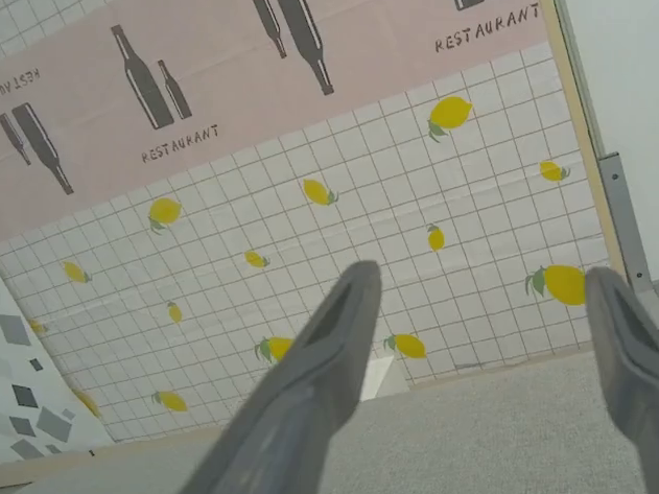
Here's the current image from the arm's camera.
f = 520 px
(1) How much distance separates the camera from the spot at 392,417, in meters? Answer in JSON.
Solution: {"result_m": 0.449}
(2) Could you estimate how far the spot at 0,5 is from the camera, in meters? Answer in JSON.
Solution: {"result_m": 1.073}
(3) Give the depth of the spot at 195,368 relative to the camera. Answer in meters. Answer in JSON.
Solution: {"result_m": 1.252}
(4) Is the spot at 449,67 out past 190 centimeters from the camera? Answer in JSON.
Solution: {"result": false}
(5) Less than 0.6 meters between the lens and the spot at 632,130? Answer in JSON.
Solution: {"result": false}
